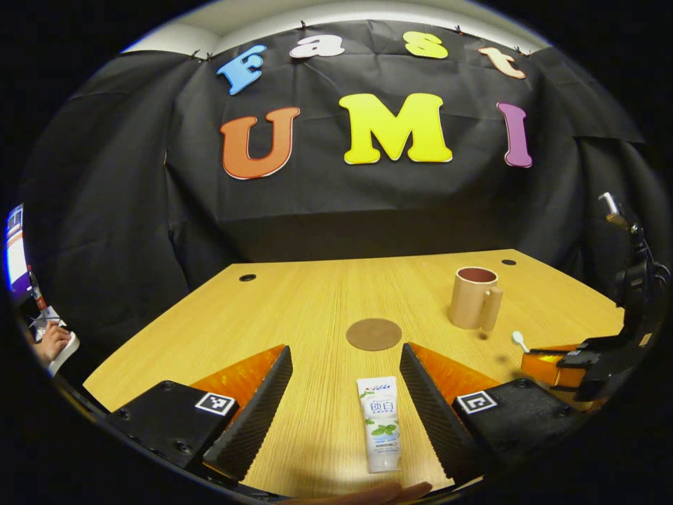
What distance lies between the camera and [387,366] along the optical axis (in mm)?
261

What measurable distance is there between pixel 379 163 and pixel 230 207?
50.2cm

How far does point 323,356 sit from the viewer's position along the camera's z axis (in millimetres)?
294

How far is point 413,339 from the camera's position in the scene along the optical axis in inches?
12.15

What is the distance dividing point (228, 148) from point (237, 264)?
0.464 m

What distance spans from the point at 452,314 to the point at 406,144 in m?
0.558

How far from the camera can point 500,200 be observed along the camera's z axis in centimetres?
60.2

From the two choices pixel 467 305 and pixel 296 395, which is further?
pixel 467 305

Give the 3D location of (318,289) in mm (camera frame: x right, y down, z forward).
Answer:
(-43, 98, 519)

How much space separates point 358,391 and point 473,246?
0.671m

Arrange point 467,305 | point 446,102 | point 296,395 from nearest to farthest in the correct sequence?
1. point 296,395
2. point 467,305
3. point 446,102

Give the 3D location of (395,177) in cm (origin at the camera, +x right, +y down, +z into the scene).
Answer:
(17.6, -25.6, 62.3)

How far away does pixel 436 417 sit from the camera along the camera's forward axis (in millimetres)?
66

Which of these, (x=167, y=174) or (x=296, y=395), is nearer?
(x=296, y=395)

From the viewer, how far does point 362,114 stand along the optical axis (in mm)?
570

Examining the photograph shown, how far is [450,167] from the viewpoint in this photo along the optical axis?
593mm

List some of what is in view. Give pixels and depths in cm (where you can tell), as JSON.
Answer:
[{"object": "toothpaste", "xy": [379, 423]}, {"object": "desktop", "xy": [295, 301], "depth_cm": 46.4}]

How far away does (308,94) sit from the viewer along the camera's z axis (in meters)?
0.566
